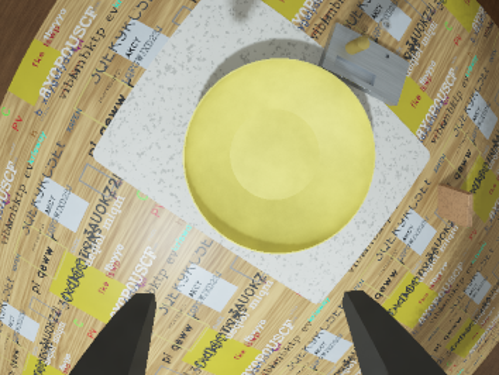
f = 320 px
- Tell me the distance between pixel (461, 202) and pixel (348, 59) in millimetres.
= 268
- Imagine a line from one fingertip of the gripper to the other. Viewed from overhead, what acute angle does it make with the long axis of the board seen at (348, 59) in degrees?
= 19
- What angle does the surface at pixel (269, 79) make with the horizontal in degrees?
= 42
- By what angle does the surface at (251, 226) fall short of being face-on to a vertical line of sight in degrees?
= 41
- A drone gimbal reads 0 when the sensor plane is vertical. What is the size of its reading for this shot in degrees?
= 77
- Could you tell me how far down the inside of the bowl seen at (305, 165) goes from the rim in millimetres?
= 55
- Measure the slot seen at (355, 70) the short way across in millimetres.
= 17
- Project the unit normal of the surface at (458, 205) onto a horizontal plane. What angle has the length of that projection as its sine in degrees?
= 90
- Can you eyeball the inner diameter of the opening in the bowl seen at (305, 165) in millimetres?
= 231
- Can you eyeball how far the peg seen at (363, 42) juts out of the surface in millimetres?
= 37
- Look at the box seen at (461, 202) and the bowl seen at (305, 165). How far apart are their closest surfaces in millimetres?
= 166
